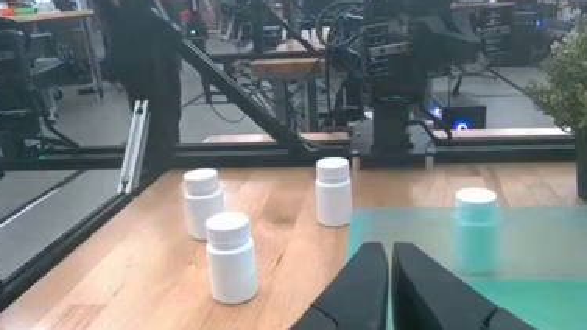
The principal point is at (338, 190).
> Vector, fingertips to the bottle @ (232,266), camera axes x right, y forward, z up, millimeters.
[-96, 309, -45]
